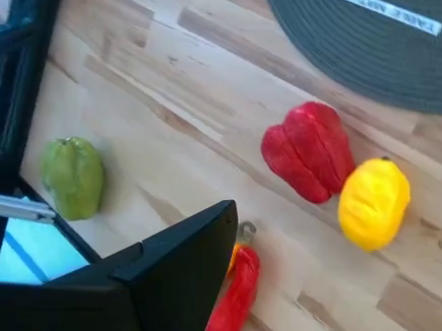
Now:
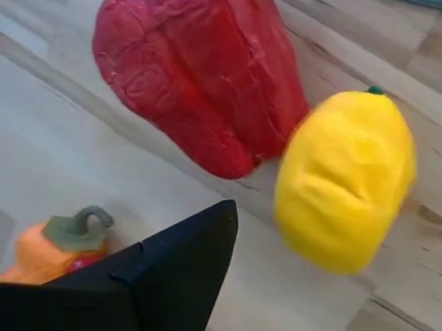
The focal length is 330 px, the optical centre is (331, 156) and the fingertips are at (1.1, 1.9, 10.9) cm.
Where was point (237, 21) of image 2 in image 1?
[319, 136]
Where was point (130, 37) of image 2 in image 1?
[277, 144]
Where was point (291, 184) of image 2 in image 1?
[345, 205]
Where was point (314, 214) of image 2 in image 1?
[355, 219]
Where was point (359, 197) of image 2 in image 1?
[375, 210]
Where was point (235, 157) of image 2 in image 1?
[319, 193]
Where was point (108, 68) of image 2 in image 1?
[267, 156]
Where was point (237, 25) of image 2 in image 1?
[319, 138]
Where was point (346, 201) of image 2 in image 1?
[369, 212]
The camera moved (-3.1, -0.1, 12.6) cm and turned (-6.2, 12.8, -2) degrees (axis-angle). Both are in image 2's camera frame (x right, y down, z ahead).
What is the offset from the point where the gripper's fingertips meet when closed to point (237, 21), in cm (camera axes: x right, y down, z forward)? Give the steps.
Same point in image 1: (319, 136)
Lens distortion: small
Corrected for the turn = (319, 136) rotated by (6.2, -12.8, 2) degrees = (244, 97)
Shift in y = 97 - 21 = 76 px
Pixels from centre = 97 - 156 = -59 px
Depth = (focal length * move down - pixels from centre * move ahead) / shift = (330 * (-0.1) - (-59) * 12.6) / 76 = (-33 - (-743.4)) / 76 = 710.4 / 76 = 9.3 cm
Right of the camera = (x - centre x) * depth / focal length = (237 - 331) * 9.3 / 330 = -2.6 cm
Down from the camera = (y - centre y) * depth / focal length = (21 - 156) * 9.3 / 330 = -3.8 cm
Offset = (right, down, depth) - fingertips = (-2.6, -3.8, 9.3) - (1.1, 1.9, 10.9) = (-3.7, -5.7, -1.6) cm
Would the fingertips close on that exact spot? no
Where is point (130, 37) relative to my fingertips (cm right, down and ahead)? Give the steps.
Same point in image 1: (277, 144)
Lens distortion: small
Corrected for the turn = (277, 144) rotated by (6.2, -12.8, 2) degrees = (197, 102)
Shift in x = 197 - 130 = 67 px
Pixels from centre = 197 - 331 = -134 px
Depth = (focal length * move right - pixels from centre * move ahead) / shift = (330 * (-3.1) - (-134) * 12.6) / 67 = (-1023 - (-1688.4)) / 67 = 665.4 / 67 = 9.9 cm
Right of the camera = (x - centre x) * depth / focal length = (130 - 331) * 9.9 / 330 = -6.0 cm
Down from the camera = (y - centre y) * depth / focal length = (37 - 156) * 9.9 / 330 = -3.6 cm
Offset = (right, down, depth) - fingertips = (-6.0, -3.6, 9.9) - (1.1, 1.9, 10.9) = (-7.1, -5.5, -1.0) cm
Would the fingertips close on that exact spot? no
